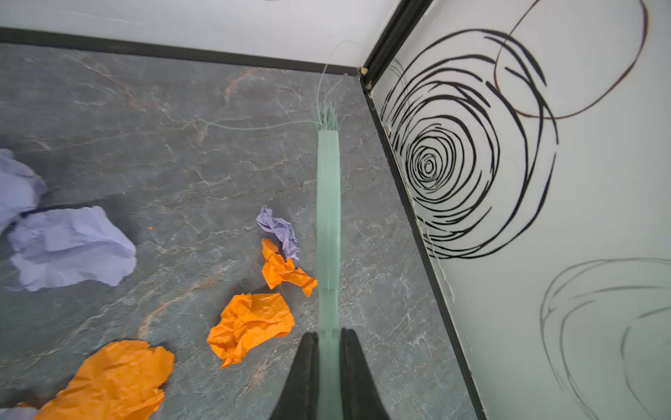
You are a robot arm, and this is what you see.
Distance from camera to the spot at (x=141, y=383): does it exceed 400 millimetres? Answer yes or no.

no

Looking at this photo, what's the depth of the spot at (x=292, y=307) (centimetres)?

approximately 26.6 centimetres

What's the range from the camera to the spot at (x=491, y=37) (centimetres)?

approximately 29.0 centimetres

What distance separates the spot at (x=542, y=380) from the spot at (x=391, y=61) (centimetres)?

approximately 50.2 centimetres

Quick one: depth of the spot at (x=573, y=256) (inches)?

approximately 9.8 inches

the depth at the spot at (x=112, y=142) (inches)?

approximately 9.8 inches

